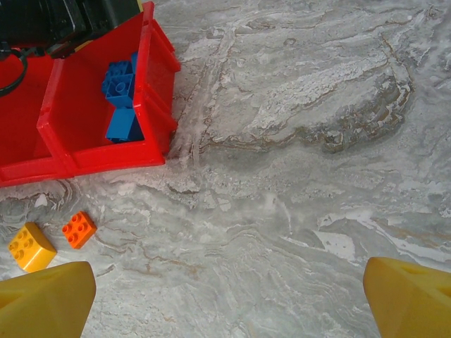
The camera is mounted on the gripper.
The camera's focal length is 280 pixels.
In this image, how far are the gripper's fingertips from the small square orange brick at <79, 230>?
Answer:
278 millimeters
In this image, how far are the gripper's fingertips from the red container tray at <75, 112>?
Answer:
308 millimeters
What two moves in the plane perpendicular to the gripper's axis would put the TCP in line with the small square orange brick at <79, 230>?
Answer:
168 millimeters left, 124 millimeters down
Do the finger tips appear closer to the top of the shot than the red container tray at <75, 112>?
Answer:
no
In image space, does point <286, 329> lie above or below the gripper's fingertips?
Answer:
below
